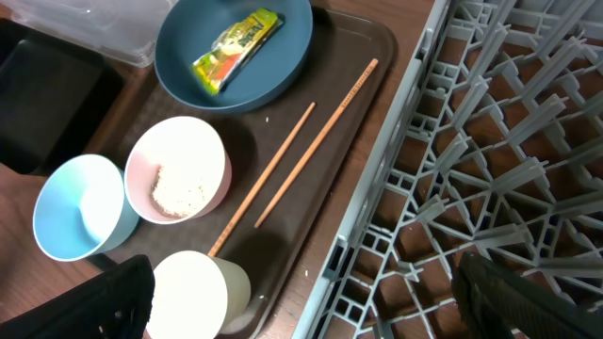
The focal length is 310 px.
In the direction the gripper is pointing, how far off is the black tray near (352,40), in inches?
13.5 in along the approach axis.

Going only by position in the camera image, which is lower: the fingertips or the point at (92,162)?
The fingertips are lower in the camera image.

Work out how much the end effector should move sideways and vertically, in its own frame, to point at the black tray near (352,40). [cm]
It's 6.5 cm right and 5.8 cm up in the gripper's frame.

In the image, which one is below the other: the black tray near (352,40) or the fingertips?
The fingertips appear below the black tray near (352,40) in the image.

